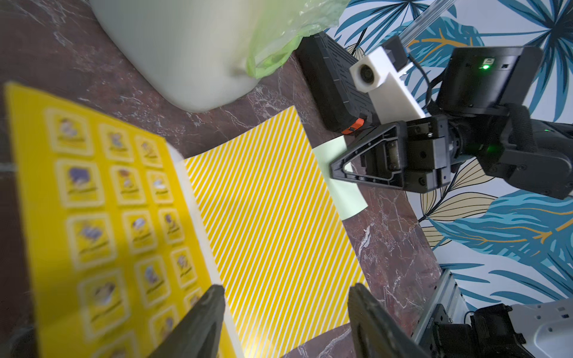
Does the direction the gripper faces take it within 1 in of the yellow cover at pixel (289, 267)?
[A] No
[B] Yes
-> [A] No
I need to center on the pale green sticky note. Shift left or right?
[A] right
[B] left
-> [A] right
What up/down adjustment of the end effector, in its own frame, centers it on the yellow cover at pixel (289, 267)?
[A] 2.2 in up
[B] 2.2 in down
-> [B] 2.2 in down
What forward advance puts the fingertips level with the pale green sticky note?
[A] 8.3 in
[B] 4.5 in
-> [B] 4.5 in
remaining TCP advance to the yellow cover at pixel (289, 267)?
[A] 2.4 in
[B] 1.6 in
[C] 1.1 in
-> [A] 2.4 in
